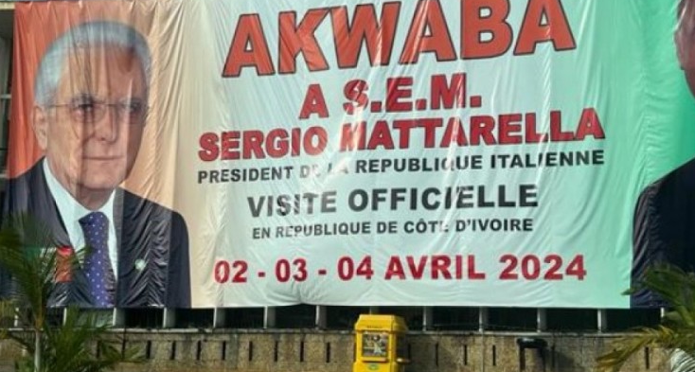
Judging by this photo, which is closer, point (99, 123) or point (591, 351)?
point (591, 351)

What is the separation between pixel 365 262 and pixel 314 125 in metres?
5.16

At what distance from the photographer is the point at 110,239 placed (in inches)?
1527

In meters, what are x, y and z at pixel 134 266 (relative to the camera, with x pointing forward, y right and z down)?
(38.22, -7.24, 2.73)

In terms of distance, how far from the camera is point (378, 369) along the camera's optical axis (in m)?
32.1

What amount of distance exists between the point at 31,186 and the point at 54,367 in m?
32.6

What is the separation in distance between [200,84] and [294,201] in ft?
19.1

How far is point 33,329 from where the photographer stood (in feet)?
30.4

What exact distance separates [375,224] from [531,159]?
211 inches

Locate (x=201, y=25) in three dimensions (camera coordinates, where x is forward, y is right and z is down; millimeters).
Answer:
(39679, -5203, -5725)

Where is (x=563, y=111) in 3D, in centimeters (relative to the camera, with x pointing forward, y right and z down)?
(3376, 652, -226)

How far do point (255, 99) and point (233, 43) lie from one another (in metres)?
2.34

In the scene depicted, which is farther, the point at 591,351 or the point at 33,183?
the point at 33,183

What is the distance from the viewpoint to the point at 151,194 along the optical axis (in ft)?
126

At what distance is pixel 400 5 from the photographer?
3708 centimetres

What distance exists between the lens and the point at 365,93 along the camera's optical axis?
36745mm

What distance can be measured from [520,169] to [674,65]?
17.8 ft

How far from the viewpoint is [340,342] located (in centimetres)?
3502

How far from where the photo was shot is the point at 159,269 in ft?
124

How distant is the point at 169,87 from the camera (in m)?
39.5
